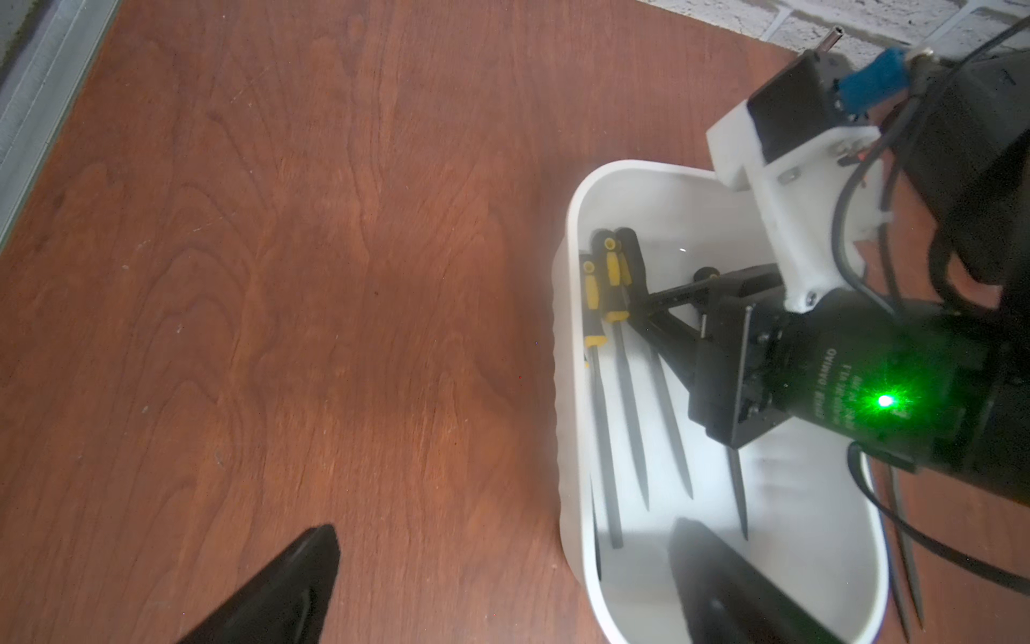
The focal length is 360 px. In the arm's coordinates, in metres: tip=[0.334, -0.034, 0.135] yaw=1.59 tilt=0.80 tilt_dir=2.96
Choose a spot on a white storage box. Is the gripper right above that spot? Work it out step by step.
White storage box: at (813, 546)
Going straight down, the gripper lands at: (468, 484)
Gap right in the picture ~ 0.201 m
Gap up in the picture ~ -0.034 m
Picture right, in the arm's axes = (cos(yaw), sin(yaw)) = (cos(1.59), sin(1.59)) = (-0.019, 1.000)
Picture up, in the arm's axes = (-sin(yaw), cos(yaw)) = (-1.000, -0.019)
Move = gap right * picture right + gap up * picture up = 0.201 * (-0.019, 1.000) + (-0.034) * (-1.000, -0.019) = (0.030, 0.202) m
Goal = tip + move = (0.334, -0.034) + (0.030, 0.202) = (0.364, 0.168) m
Length of the move = sqrt(0.030**2 + 0.202**2) = 0.204 m
Lined up (within 0.02 m)? 0.204 >= 0.02, so no
